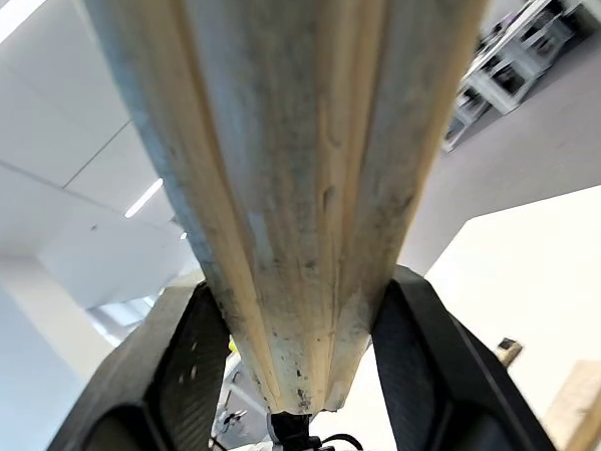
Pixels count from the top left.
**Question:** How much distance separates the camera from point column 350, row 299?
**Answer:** 7 cm

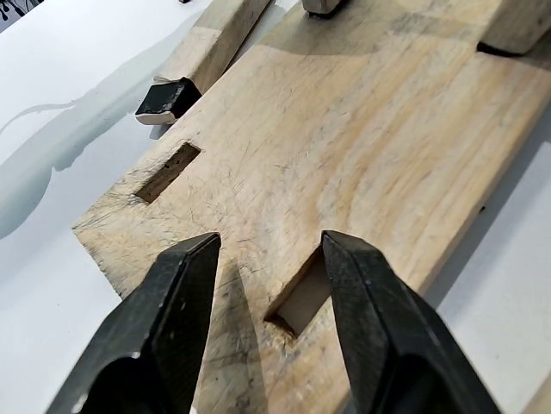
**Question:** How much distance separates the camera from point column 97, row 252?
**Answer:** 12 cm

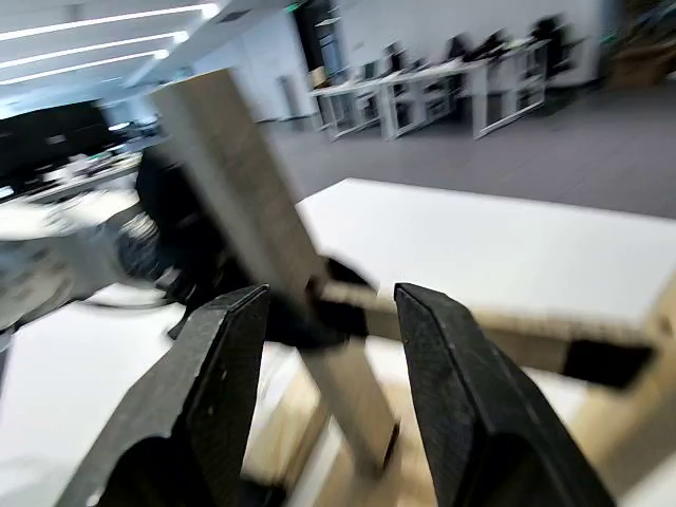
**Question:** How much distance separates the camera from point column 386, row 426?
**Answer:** 21 cm

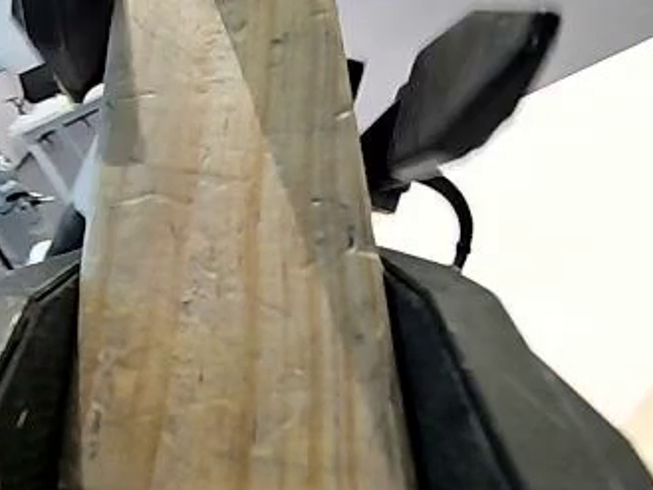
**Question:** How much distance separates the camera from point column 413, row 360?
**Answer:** 7 cm

